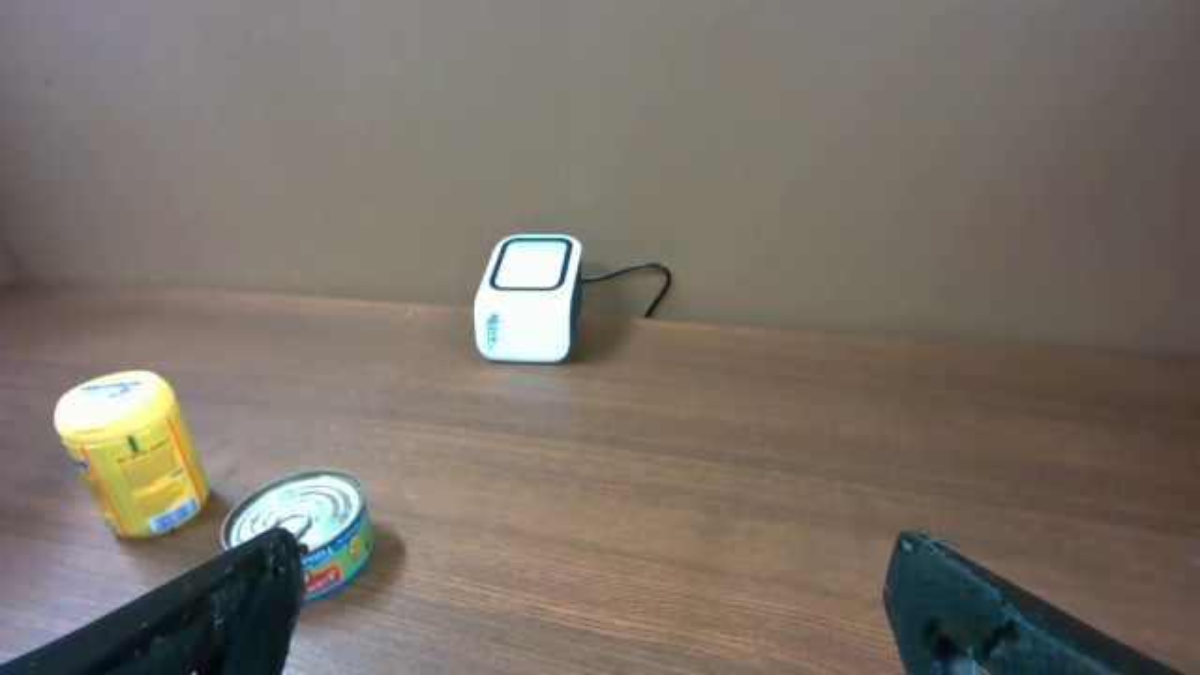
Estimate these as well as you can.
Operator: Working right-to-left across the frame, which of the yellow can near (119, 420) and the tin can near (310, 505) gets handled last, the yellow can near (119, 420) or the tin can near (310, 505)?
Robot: the yellow can
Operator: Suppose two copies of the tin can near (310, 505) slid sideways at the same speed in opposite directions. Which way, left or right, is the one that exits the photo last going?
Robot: right
